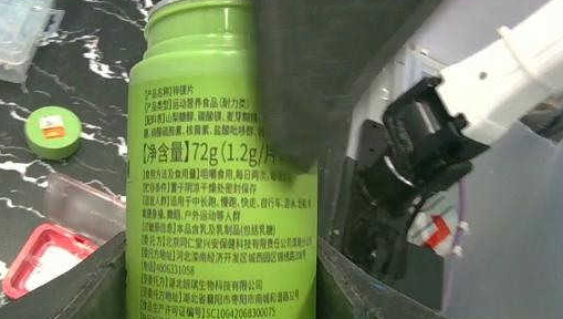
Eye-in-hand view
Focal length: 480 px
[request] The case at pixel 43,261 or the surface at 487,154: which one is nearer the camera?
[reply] the case at pixel 43,261
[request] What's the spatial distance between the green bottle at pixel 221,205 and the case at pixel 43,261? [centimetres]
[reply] 32.9 centimetres
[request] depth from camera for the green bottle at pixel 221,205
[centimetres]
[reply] 9.9 centimetres
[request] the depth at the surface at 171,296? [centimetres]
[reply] 9.9 centimetres
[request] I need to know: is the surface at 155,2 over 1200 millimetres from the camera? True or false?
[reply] false
